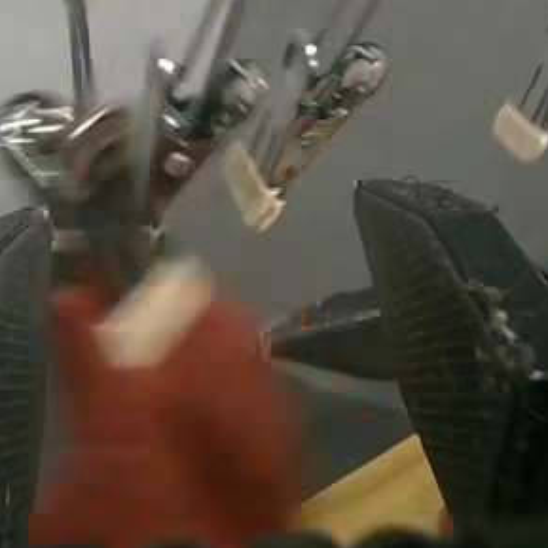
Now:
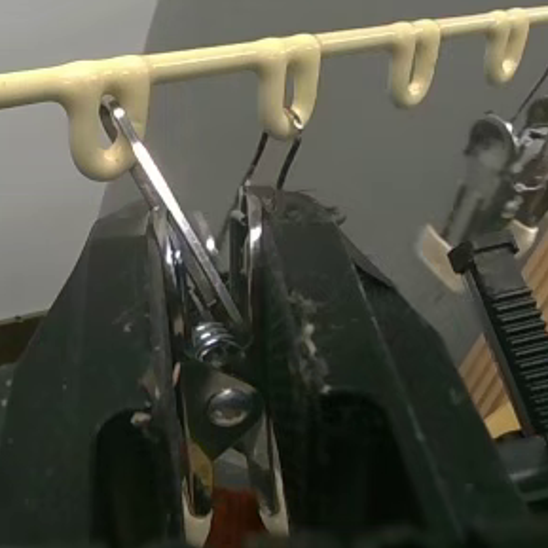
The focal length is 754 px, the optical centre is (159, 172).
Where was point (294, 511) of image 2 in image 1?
on the gripper
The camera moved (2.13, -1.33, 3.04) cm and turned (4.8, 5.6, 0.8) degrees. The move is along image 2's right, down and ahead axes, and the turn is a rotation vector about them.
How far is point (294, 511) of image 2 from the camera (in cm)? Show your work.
Same point in image 1: it moves with the camera, so can't triangulate
Depth by eye ~ 6.9 cm
